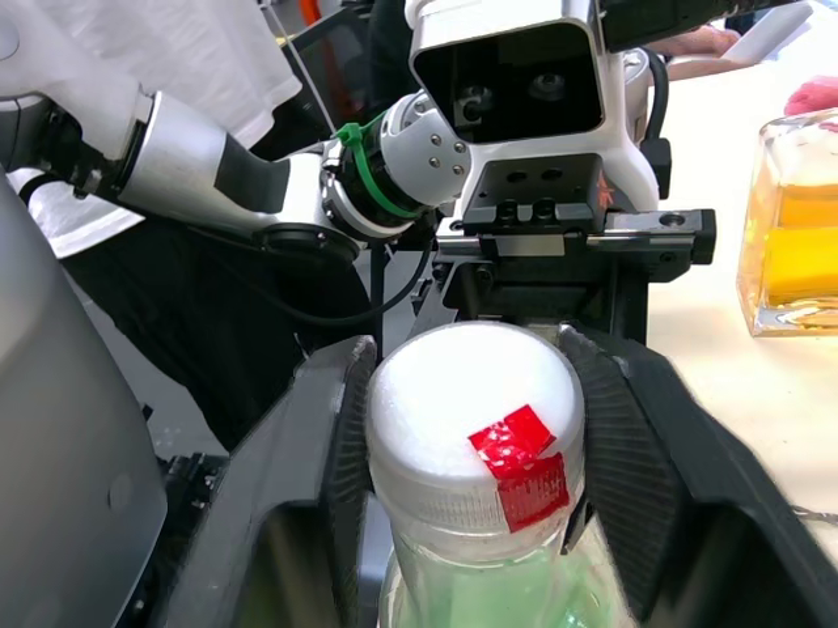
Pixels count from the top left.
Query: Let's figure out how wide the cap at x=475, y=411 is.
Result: 3.3 centimetres
